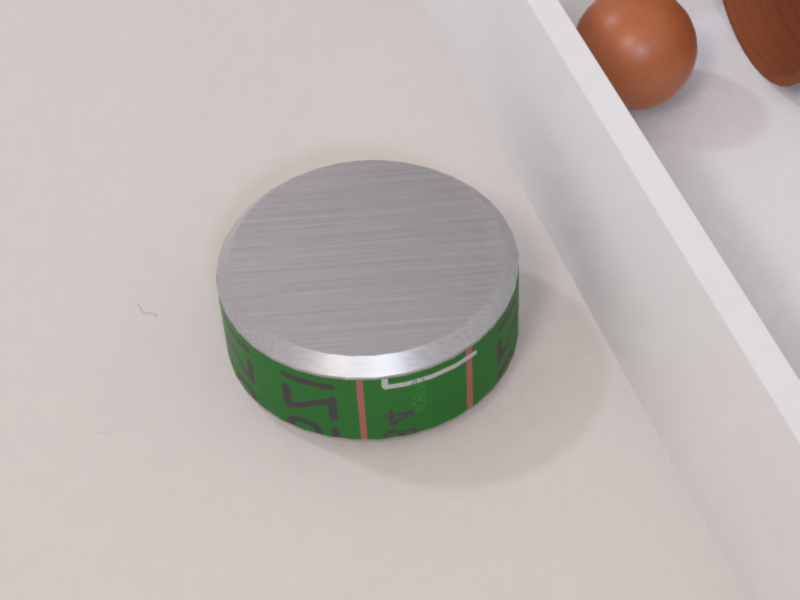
What's the range from the camera to pixel [287, 284]? In inches, please.
19.6 inches
In terms of depth, which comes first from the camera: pixel [753, 561] or the ball at [641, 48]?
pixel [753, 561]
Give me the depth of the can at [369, 300]. In inches, please.
19.4 inches
Depth of pixel [262, 335] from the viewer? In inches, please.
19.2 inches
